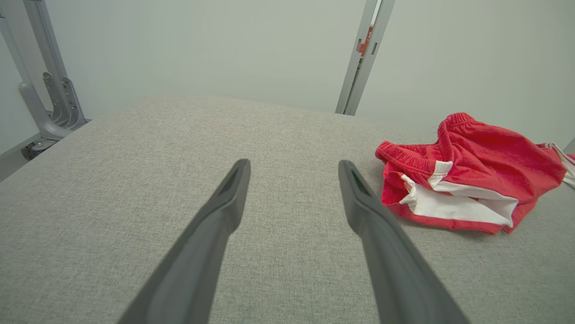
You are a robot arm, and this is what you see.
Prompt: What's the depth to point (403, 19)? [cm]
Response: Its depth is about 63.8 cm.

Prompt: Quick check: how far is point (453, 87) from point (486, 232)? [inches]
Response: Close to 27.2 in.

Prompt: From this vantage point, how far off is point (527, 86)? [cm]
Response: It's 73.4 cm away.

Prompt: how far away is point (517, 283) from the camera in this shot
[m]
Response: Maybe 0.204 m.

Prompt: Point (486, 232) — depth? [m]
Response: Around 0.246 m.

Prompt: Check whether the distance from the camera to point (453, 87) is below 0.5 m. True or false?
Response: False.

